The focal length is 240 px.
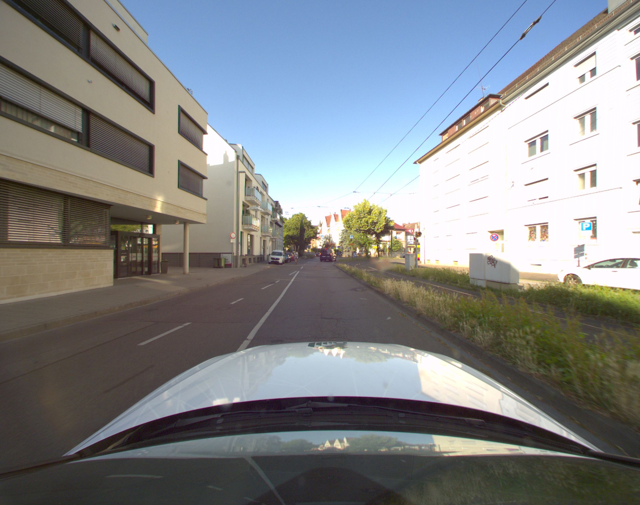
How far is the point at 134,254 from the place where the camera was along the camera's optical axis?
1370 centimetres

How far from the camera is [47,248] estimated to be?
24.5ft

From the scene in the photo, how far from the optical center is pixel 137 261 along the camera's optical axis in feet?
45.3

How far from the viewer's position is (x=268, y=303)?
720 cm

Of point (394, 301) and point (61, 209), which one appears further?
point (61, 209)

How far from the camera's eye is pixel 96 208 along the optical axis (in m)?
9.31

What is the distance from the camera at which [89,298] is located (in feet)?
25.2

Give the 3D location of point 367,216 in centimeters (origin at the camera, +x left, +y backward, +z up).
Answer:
(-832, -4651, 665)

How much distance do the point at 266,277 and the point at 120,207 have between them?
25.6 ft

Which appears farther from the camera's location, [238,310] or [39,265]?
[39,265]

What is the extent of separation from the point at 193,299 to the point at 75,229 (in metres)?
4.92

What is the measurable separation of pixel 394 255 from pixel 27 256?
5894 centimetres

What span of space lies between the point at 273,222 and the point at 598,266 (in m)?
38.8

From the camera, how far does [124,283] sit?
10.9 m

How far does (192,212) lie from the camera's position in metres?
14.5

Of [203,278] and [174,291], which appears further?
[203,278]

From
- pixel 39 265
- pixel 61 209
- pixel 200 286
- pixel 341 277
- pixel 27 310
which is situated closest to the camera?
pixel 27 310

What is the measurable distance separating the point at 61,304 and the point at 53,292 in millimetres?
1665

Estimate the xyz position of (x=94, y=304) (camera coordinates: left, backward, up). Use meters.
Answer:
(6.66, -6.95, -1.54)

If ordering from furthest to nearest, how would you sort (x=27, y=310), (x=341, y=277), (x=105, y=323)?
(x=341, y=277), (x=27, y=310), (x=105, y=323)

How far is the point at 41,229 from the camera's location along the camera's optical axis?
24.4ft

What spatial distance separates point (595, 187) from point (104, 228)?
2452cm

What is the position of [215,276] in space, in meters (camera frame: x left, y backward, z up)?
(6.76, -14.93, -1.54)
